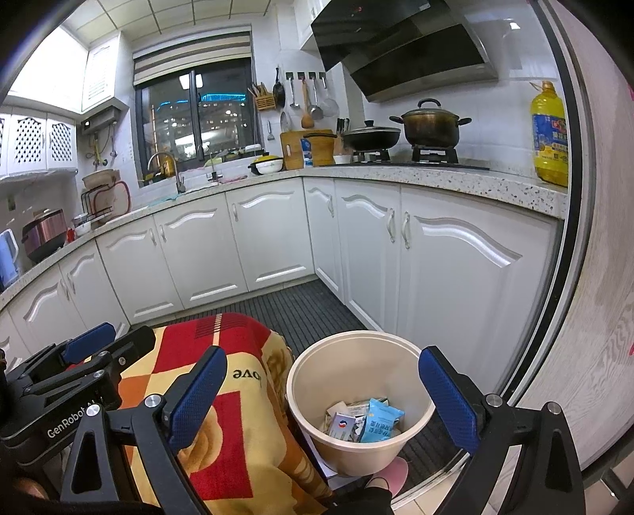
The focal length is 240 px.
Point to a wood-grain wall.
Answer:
[606,356]

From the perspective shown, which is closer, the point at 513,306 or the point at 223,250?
the point at 513,306

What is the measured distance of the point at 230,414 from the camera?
275 millimetres

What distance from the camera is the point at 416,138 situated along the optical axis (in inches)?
28.12

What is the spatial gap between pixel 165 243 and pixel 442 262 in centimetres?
138.7

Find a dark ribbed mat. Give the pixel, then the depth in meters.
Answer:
(289, 305), 1.445 meters

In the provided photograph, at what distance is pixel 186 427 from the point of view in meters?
0.071

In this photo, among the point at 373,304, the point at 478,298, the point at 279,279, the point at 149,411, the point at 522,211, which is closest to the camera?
the point at 149,411

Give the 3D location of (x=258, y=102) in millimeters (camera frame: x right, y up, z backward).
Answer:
(-463, 1372, -1459)

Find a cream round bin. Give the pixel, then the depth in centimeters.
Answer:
[358, 400], 56.4 centimeters

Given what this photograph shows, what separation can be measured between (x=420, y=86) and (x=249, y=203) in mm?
1148

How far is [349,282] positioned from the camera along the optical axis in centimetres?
115.9

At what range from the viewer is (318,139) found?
57.84 inches

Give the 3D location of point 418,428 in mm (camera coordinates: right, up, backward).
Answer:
(144, -211, -285)

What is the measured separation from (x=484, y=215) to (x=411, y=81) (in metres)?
0.970

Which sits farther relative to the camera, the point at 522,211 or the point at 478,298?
the point at 478,298

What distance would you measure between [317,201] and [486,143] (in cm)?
88.7

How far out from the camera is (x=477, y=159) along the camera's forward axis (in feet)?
2.621

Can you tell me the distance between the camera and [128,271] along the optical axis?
117.8 centimetres

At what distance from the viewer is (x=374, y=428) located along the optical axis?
0.439 metres
